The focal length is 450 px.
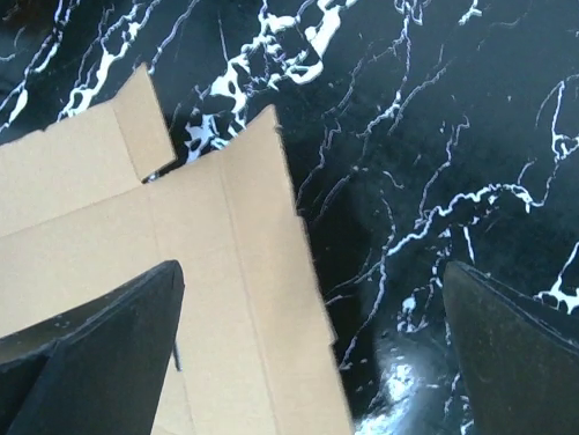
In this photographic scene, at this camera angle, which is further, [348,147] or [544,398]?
[348,147]

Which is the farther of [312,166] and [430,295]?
[312,166]

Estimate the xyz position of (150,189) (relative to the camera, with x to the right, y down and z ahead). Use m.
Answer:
(-0.089, -0.018, 0.298)

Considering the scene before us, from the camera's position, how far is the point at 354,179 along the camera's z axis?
25.3 centimetres

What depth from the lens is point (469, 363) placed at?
121 mm

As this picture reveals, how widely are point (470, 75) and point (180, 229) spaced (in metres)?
0.19

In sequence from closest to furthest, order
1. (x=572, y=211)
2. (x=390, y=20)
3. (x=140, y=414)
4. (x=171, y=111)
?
(x=140, y=414), (x=572, y=211), (x=390, y=20), (x=171, y=111)

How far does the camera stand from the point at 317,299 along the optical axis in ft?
0.70

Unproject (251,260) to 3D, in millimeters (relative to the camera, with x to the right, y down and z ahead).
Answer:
(-22, 25, 263)

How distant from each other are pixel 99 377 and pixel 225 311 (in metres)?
0.18

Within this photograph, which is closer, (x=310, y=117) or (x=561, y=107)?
(x=561, y=107)

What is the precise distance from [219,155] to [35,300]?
167mm

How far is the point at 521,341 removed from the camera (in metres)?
0.09

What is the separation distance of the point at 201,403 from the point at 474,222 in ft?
0.61

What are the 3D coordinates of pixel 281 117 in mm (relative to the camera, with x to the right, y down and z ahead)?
(-5, -60, 273)

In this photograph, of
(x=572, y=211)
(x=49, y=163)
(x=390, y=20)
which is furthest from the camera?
(x=49, y=163)

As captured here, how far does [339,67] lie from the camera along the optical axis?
26.3 centimetres

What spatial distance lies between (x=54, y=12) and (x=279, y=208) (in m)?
0.26

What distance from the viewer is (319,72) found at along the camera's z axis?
0.27 meters

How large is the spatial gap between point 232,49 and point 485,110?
159 millimetres

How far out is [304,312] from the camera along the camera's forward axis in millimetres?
223

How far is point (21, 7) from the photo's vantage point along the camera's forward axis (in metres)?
0.36

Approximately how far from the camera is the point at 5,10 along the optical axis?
336mm
